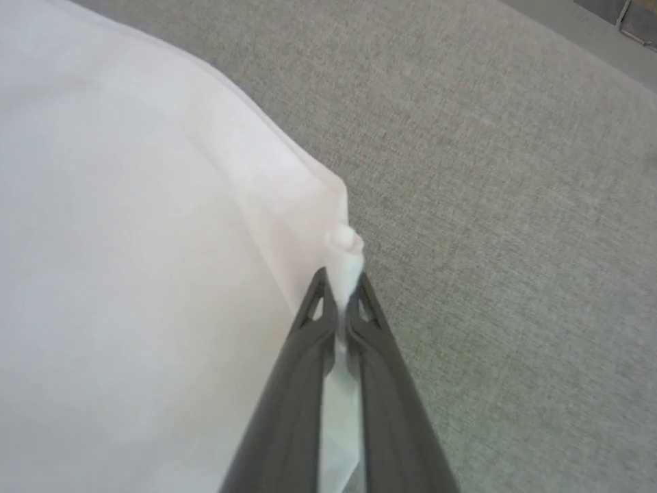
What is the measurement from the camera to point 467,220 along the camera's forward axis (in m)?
0.118

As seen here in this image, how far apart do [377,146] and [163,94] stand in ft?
0.256

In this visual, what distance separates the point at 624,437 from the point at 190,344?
6.02 inches

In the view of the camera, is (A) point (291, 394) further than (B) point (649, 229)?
No

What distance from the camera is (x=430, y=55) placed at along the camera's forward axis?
0.127 m

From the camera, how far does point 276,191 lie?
0.113 metres

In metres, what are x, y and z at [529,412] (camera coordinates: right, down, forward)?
(0.068, 0.056, 0.113)

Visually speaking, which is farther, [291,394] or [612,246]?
[612,246]

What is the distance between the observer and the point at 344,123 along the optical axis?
4.76 inches

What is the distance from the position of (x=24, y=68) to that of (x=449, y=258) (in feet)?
0.551

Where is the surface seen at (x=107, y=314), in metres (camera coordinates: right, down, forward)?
(-0.075, 0.023, 0.113)

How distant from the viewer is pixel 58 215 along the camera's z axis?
115 millimetres

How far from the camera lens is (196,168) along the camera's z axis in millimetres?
116

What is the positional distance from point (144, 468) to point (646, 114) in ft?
0.749

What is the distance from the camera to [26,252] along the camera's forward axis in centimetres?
11.5

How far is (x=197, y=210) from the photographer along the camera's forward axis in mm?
115

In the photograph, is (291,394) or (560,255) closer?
(291,394)

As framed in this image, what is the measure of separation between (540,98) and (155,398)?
176mm

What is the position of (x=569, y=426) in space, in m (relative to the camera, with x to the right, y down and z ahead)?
(0.082, 0.062, 0.113)

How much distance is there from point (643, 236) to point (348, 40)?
0.433 feet

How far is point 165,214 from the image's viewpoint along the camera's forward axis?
0.114 m
